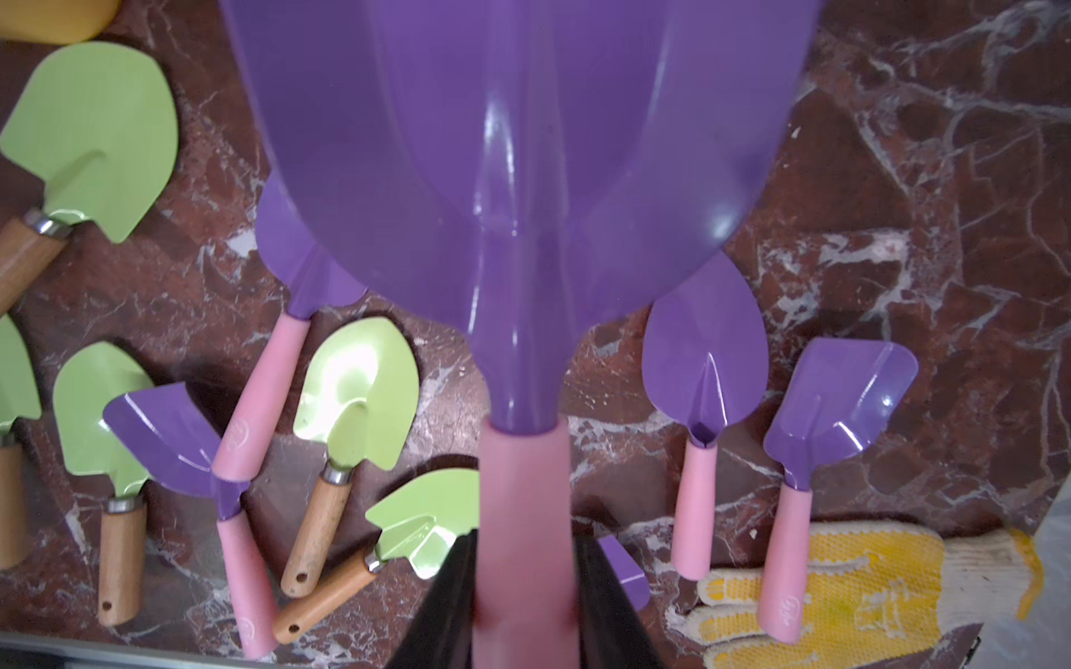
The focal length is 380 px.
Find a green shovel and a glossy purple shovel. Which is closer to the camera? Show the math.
Green shovel: pixel (102, 372), depth ≈ 25.0 cm
Glossy purple shovel: pixel (853, 377), depth ≈ 22.1 cm
Comparison: 22.1 < 25.0
Answer: glossy purple shovel
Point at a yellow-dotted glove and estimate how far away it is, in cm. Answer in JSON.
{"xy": [898, 586], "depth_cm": 27.4}
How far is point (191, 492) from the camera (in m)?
0.272
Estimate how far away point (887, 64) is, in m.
0.198
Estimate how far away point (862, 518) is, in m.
0.273
